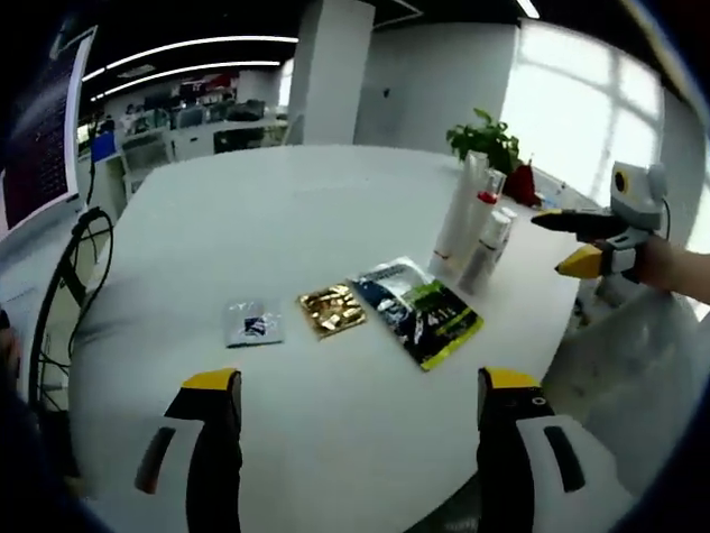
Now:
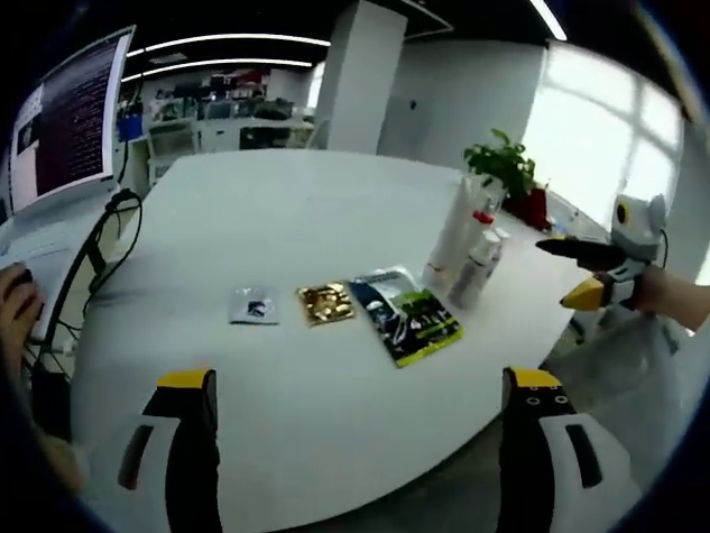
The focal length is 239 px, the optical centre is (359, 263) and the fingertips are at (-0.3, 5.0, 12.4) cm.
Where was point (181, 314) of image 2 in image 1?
[174, 341]
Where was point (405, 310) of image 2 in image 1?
[418, 305]
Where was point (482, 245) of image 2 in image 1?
[492, 227]
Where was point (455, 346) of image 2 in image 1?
[477, 338]
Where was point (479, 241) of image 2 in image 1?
[486, 224]
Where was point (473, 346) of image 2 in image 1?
[494, 335]
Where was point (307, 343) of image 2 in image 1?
[318, 358]
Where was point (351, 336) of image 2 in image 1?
[365, 342]
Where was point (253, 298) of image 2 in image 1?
[250, 314]
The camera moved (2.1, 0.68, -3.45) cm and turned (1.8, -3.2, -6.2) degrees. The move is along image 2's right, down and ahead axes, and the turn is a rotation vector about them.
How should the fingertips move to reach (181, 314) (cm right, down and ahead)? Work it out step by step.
Same point in image 1: (174, 341)
Lens distortion: too large to triangulate
Depth ≈ 23.2 cm
Right of the camera ≈ -22.3 cm
Down from the camera ≈ 6.4 cm
Offset = (right, down, depth) − fingertips = (-22.3, 6.4, 23.2) − (-0.3, 5.0, 12.4) = (-22.0, 1.4, 10.8) cm
Between the fingers? no
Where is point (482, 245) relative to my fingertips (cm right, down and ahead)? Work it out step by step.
Same point in image 1: (492, 227)
Lens distortion: too large to triangulate
Depth ≈ 29.6 cm
Right of the camera ≈ 17.0 cm
Down from the camera ≈ -2.5 cm
Offset = (right, down, depth) − fingertips = (17.0, -2.5, 29.6) − (-0.3, 5.0, 12.4) = (17.3, -7.5, 17.2) cm
Between the fingers? no
